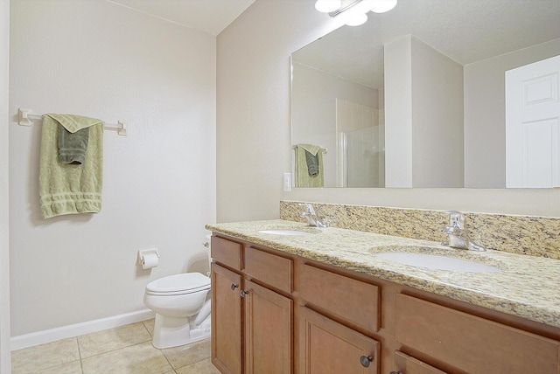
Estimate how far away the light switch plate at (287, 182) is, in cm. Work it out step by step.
Edges: (287, 172), (287, 191)
Physical size: about 13.5 cm
Apparent size = 191 - 172 = 19 px
Focal length: about 300 px
Distance from the camera = focal length * physical size / apparent size = 300 * 13.5 / 19 = 213.2 cm
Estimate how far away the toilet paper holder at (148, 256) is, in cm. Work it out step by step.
Edges: (137, 258), (159, 258)
Physical size: about 18.5 cm
Apparent size = 159 - 137 = 22 px
Distance from the camera = focal length * physical size / apparent size = 300 * 18.5 / 22 = 252.3 cm
